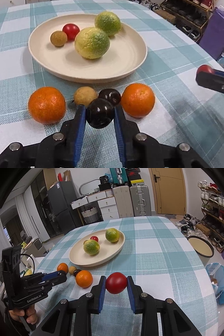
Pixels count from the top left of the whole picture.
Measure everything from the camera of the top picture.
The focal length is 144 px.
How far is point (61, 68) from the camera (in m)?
0.235
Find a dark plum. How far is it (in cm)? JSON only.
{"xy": [99, 116], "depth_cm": 11.5}
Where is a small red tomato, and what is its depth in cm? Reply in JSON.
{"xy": [71, 31], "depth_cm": 28.1}
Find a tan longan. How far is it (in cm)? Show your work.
Pixel: (84, 96)
Opposite edges: (75, 103), (93, 88)
Size in the image = √((93 - 75)² + (103 - 88)²) = 23 px
Actual size ≈ 3.0 cm
Distance = focal length × actual size / size in the image = 144 × 3.0 / 23 = 18.8 cm
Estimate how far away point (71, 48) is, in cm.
27.8
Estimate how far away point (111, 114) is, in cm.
11.8
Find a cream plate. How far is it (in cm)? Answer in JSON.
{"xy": [127, 63], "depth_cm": 26.3}
